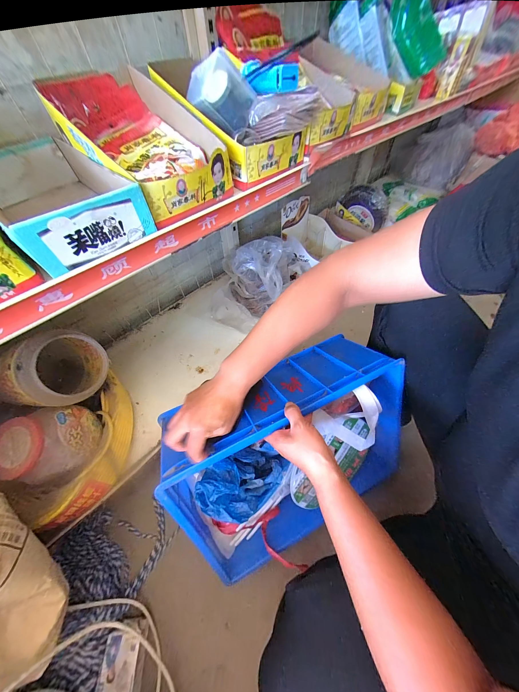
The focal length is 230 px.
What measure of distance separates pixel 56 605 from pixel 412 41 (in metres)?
1.267

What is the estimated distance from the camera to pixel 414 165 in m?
1.073

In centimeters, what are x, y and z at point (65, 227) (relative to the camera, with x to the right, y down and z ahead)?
(-21.9, -13.3, 25.5)

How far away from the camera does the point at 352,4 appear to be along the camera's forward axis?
0.454 meters

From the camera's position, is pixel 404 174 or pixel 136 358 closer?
pixel 136 358

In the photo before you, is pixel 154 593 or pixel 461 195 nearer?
pixel 461 195

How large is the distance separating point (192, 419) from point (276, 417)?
5.56 inches

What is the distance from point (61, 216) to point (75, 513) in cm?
53.3

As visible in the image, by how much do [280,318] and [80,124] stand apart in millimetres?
488

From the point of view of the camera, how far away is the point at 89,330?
0.679 meters

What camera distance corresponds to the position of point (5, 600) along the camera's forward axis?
299mm

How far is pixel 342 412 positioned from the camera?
44.9cm

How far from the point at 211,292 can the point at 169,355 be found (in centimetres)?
28.2

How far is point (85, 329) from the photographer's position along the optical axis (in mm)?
669

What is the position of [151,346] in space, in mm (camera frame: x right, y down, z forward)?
(-340, 1, 711)

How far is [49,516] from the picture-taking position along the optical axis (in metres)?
0.416

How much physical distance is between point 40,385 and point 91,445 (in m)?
0.171

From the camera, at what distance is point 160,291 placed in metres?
0.758

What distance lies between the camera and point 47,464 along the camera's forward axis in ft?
1.409

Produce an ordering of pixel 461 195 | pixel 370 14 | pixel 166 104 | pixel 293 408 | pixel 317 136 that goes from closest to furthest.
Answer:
pixel 461 195 < pixel 293 408 < pixel 166 104 < pixel 317 136 < pixel 370 14

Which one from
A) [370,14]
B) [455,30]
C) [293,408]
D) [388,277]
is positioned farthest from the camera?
[455,30]

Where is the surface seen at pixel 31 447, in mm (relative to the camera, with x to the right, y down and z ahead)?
(-407, 182, 404)

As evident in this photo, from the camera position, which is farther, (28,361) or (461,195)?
(28,361)
